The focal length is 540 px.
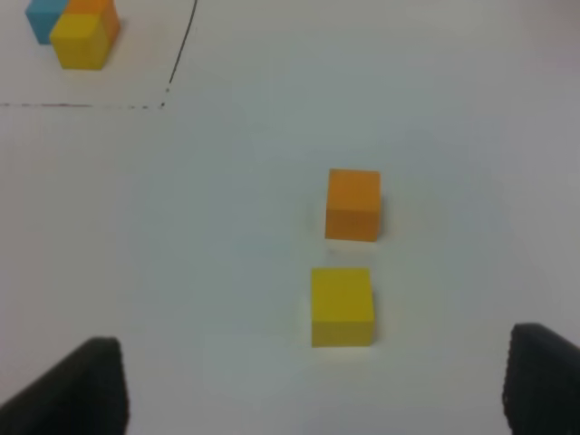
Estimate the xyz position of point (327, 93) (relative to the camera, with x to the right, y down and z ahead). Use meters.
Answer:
(0.039, -0.125, 0.538)

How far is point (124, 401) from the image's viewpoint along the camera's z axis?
0.12 m

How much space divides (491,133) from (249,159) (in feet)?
0.71

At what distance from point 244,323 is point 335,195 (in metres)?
0.12

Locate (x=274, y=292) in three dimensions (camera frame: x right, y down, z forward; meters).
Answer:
(-0.010, 0.052, 0.399)

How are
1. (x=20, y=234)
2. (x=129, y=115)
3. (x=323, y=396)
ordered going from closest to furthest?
(x=323, y=396) < (x=20, y=234) < (x=129, y=115)

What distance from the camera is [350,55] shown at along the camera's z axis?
1.883ft

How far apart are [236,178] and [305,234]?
0.279ft

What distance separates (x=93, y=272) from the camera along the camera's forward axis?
419 millimetres

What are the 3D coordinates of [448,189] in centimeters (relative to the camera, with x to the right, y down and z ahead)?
(13.2, -2.6, 45.2)

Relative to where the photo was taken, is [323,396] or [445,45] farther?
[445,45]

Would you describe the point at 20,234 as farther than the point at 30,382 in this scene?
Yes

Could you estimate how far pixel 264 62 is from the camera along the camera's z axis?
0.57 m

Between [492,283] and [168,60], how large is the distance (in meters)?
0.40

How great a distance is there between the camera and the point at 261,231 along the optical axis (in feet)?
1.43

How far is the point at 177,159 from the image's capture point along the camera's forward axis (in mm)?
491

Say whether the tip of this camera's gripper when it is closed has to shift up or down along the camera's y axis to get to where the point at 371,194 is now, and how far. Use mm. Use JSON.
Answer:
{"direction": "up", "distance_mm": 51}

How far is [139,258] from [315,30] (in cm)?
33.4

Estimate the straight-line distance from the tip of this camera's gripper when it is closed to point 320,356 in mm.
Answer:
255

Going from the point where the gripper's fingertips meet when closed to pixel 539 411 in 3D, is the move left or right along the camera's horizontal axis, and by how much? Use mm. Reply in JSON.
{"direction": "right", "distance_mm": 43}

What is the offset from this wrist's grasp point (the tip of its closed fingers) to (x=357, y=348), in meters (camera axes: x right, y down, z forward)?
(0.042, 0.055, 0.249)

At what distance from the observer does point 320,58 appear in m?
0.57

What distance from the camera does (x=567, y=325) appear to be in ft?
1.22

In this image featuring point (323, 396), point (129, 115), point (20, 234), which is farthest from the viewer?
point (129, 115)

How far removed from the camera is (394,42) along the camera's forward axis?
1.917 ft

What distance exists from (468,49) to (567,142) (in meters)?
0.15

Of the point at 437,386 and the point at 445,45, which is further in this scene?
the point at 445,45
